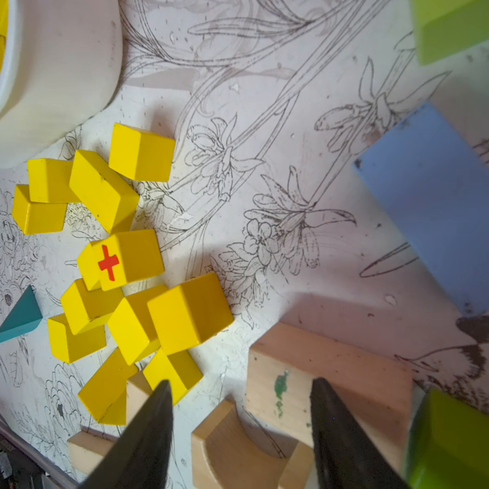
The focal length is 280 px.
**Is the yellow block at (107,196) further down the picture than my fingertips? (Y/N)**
N

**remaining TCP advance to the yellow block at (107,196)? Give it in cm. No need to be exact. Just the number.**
11

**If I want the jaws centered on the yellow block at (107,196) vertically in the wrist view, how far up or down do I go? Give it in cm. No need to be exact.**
up: 3

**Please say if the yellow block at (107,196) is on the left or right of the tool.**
left

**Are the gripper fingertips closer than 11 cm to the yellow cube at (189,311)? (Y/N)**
Y

